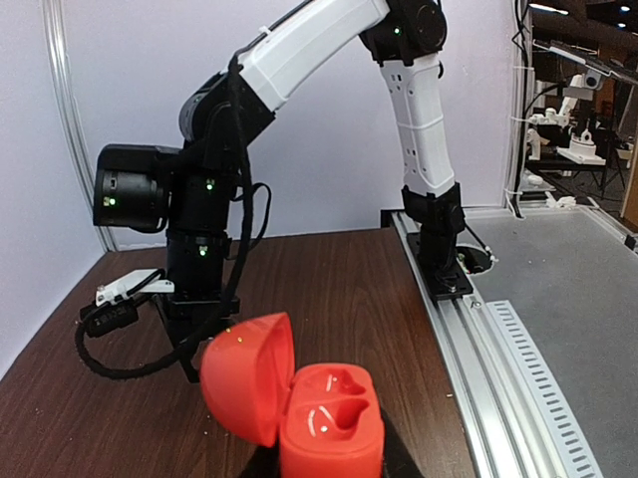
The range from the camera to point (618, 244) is 532 mm.
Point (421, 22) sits 293 mm from the camera.
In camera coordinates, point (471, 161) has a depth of 668 mm.
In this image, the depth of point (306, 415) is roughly 63 mm.
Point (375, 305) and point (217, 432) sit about 281 mm from each other.
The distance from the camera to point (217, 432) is 314 mm.
